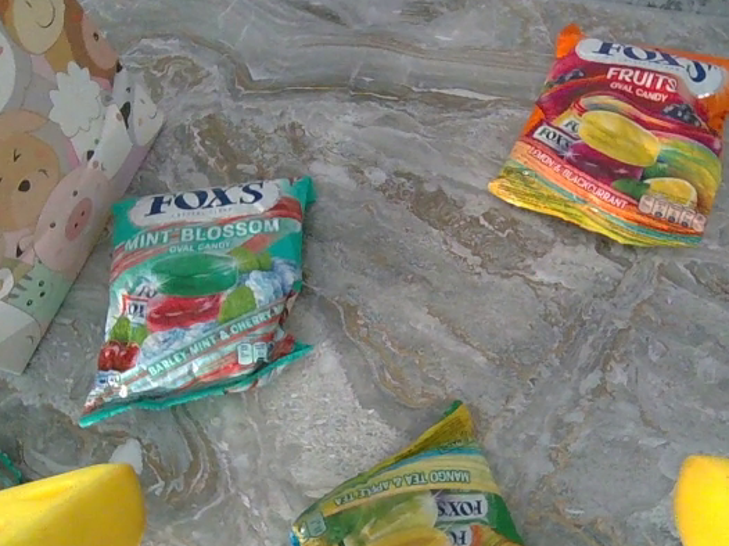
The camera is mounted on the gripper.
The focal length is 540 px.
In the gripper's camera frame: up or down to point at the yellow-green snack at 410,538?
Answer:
Down.
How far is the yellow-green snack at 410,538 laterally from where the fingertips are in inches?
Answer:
Right by 0.1 inches.
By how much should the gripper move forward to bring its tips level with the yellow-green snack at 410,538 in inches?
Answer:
About 4.2 inches.
